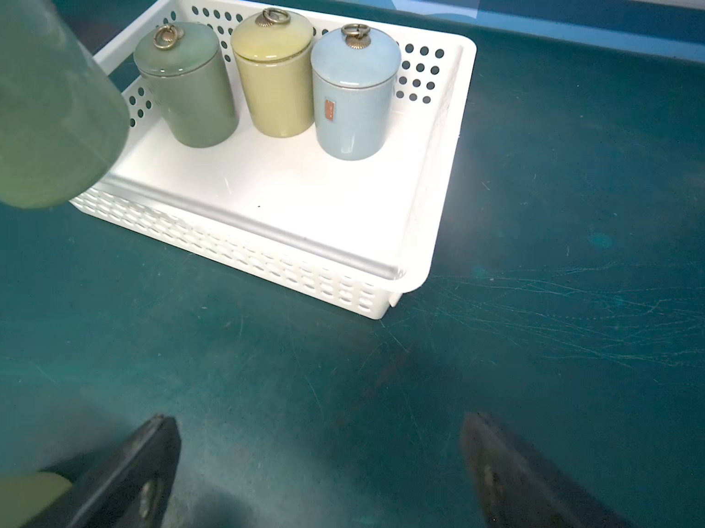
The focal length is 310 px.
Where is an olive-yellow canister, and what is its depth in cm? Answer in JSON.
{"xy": [275, 76], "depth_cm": 29.2}
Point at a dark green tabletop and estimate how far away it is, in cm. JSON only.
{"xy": [590, 359], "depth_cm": 24.0}
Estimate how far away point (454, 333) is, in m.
0.251
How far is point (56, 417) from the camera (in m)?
0.229
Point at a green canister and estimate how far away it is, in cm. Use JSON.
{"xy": [186, 85], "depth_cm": 28.8}
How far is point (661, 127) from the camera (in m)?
0.349
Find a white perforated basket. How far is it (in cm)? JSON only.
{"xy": [241, 253], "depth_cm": 24.6}
